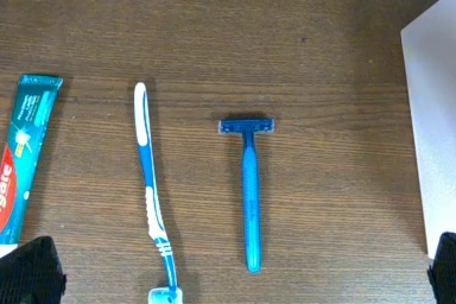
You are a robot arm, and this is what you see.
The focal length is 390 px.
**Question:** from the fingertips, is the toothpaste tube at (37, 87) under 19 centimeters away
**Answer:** No

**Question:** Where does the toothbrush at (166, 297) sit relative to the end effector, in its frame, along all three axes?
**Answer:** 5.9 centimeters left; 16.1 centimeters down; 11.8 centimeters forward

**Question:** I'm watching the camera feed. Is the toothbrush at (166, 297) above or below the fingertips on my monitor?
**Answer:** Below

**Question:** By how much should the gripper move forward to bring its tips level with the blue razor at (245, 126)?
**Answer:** 19.4 centimeters

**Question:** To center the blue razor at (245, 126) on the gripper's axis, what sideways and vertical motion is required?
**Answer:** 0.3 centimeters left; 6.3 centimeters down

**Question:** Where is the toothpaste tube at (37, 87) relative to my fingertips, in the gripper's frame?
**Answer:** 15.9 centimeters left; 3.2 centimeters down; 19.8 centimeters forward

